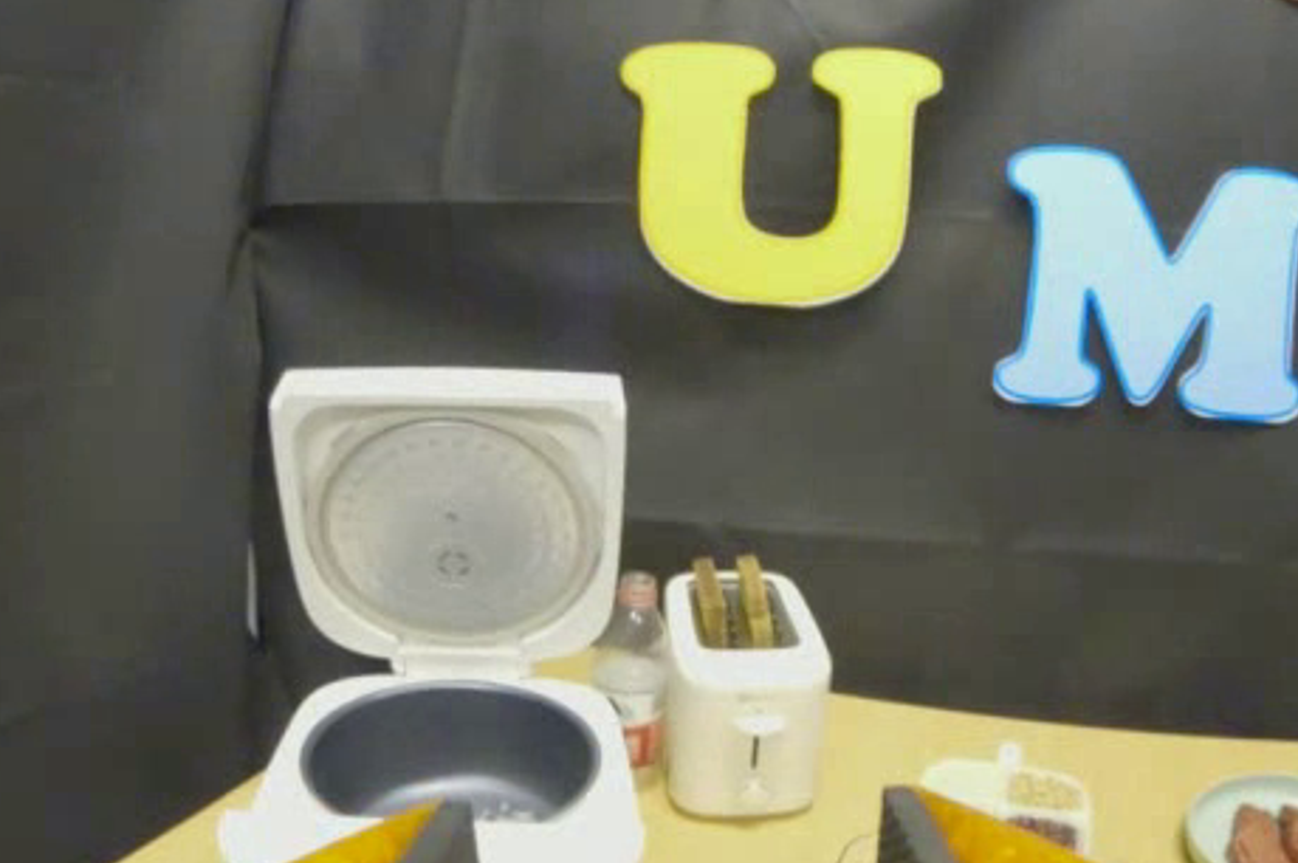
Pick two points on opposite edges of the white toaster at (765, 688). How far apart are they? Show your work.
Real size ≈ 14.3 cm
Endpoints: (664, 688), (831, 688)
Size in pixels = 831 - 664 = 167 px
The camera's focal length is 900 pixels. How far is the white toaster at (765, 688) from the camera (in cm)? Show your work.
Depth = focal length * real size / size in pixels = 900 * 14.3 / 167 = 77.1 cm
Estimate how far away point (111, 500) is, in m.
0.937
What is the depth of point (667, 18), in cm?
100.2
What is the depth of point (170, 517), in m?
1.022
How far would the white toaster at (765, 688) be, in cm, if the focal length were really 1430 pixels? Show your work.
Depth = focal length * real size / size in pixels = 1430 * 14.3 / 167 = 122.4 cm
